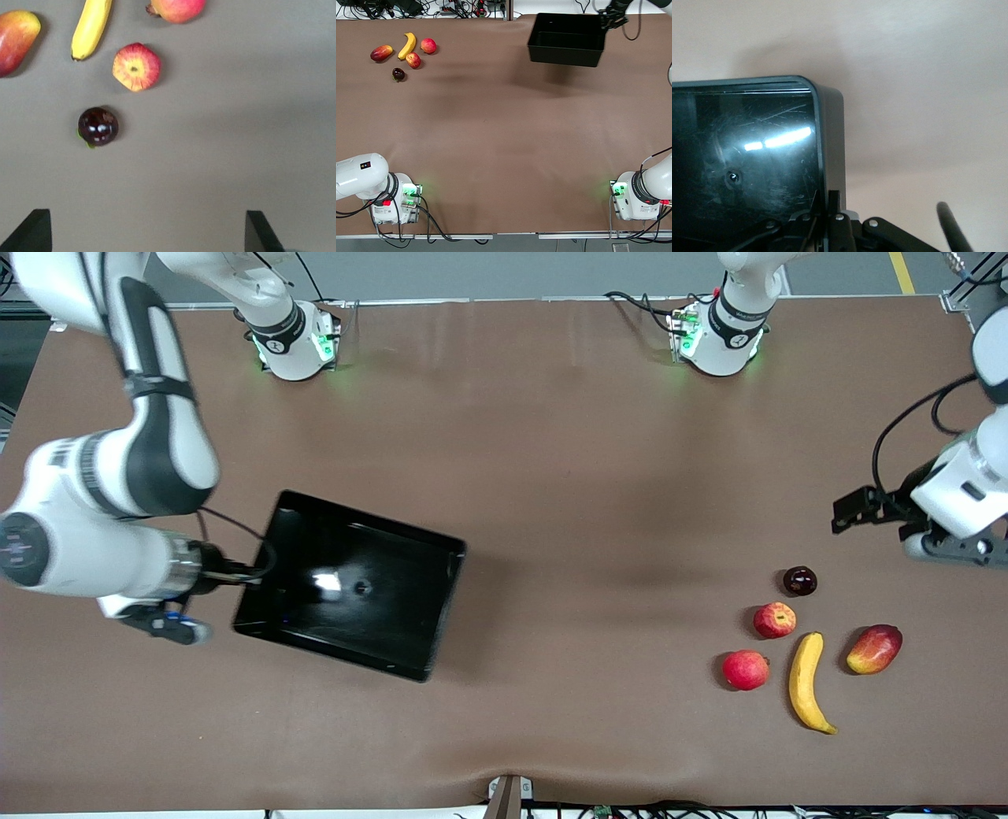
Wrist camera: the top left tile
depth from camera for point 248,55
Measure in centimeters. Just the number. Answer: 51.1
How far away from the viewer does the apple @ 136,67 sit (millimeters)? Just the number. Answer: 453
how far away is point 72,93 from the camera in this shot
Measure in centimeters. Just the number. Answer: 52.4
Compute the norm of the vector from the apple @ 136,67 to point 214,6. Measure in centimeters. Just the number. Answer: 15.9
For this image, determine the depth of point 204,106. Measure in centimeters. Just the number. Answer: 52.8
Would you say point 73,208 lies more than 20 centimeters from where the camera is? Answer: Yes
